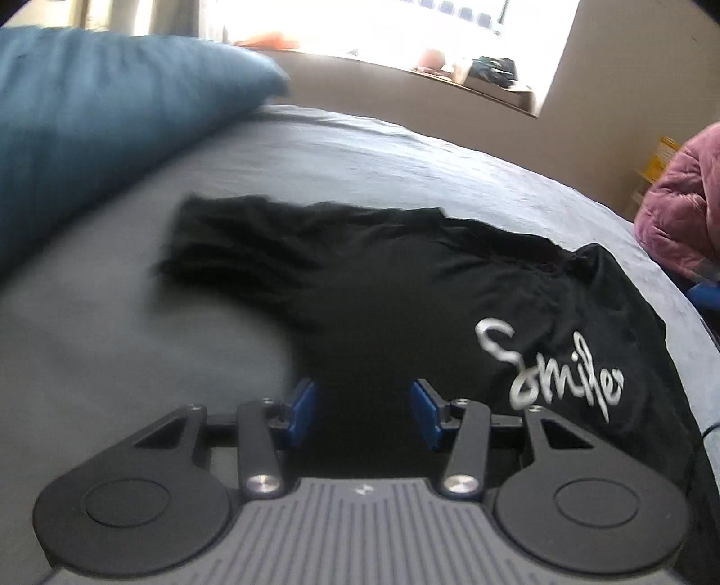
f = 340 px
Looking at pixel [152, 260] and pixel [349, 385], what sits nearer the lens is pixel [349, 385].
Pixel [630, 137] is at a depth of 113.6 cm.
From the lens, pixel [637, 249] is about 61.3 cm away.
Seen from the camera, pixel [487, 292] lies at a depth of 29.9 cm.
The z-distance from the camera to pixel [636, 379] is 24.4 cm.
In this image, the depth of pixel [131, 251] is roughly 25.3 cm.
